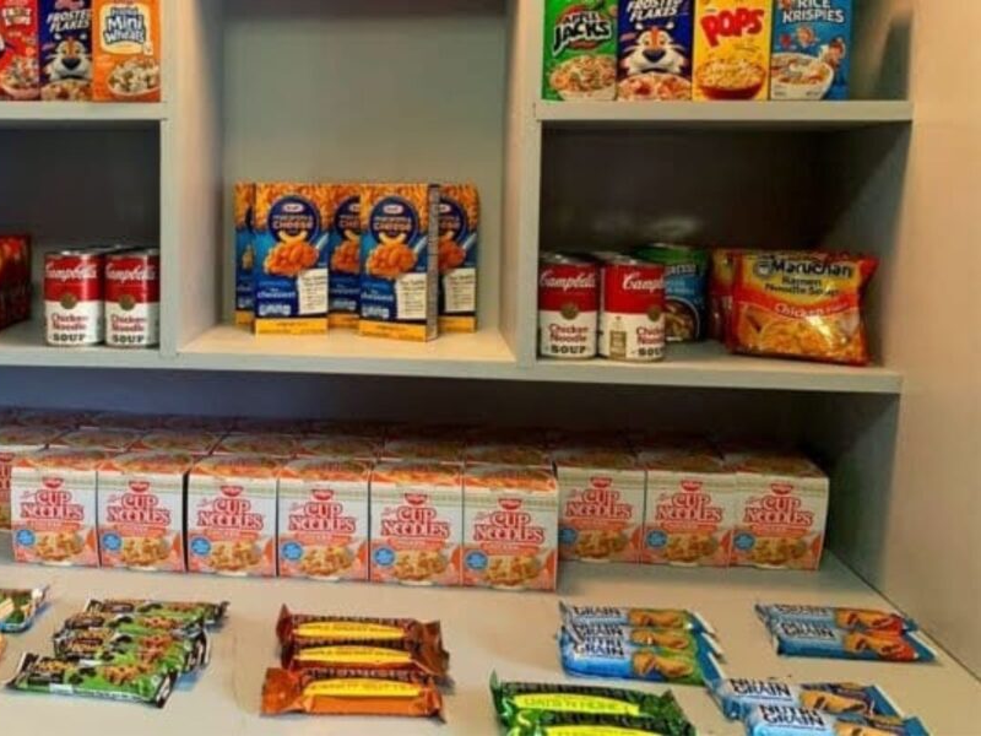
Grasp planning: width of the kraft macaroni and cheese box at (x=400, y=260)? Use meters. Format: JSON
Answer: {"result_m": 0.08}
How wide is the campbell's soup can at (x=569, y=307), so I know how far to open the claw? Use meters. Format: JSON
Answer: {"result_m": 0.06}
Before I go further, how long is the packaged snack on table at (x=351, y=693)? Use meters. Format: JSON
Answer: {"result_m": 0.16}
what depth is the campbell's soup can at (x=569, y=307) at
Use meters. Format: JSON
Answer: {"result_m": 1.87}
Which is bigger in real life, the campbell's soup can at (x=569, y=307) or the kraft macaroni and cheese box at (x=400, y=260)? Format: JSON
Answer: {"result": "kraft macaroni and cheese box"}
